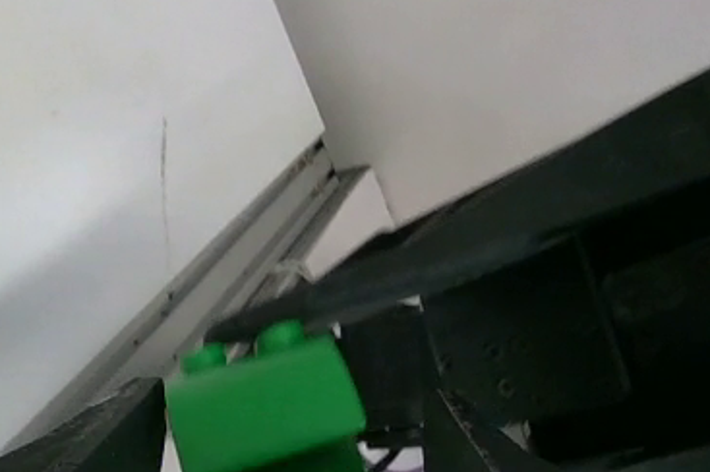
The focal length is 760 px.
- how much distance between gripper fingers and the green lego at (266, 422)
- 0.016 meters.
